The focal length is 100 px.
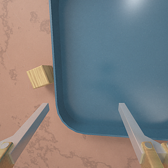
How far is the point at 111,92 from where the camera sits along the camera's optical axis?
0.21 metres

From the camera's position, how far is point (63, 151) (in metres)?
0.26

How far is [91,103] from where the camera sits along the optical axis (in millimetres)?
225

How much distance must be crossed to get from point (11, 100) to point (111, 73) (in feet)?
0.83

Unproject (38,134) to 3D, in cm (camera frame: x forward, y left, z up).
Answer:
(27.2, 11.5, -13.0)

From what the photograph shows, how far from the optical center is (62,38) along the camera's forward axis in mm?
218

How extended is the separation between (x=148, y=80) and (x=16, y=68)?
0.29m

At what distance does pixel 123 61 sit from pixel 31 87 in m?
0.22

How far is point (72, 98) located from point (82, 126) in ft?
0.21

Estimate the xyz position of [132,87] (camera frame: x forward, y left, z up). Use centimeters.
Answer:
(20.0, -10.0, -0.7)

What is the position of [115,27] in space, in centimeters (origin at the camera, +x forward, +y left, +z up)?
(19.2, -6.0, 10.9)

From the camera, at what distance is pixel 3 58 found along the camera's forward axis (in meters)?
0.26

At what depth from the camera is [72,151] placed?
0.26 metres

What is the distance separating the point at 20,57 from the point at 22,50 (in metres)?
0.02

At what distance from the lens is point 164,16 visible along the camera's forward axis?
0.558 ft

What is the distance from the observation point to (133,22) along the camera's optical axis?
7.20 inches

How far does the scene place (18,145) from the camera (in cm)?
7.7
